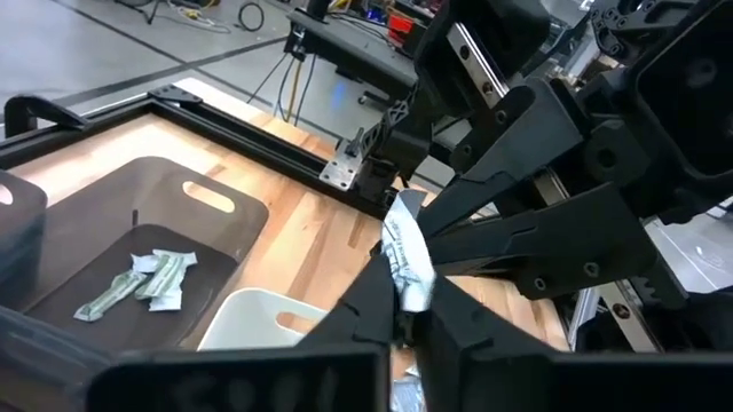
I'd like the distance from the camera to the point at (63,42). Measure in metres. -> about 2.306 metres
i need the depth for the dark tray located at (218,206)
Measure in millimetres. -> about 389 millimetres
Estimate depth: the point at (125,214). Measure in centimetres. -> about 37.0 centimetres
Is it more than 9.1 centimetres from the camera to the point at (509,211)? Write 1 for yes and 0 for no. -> 1
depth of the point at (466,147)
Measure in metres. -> about 0.161 metres
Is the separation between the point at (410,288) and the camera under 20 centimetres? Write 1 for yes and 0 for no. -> 1
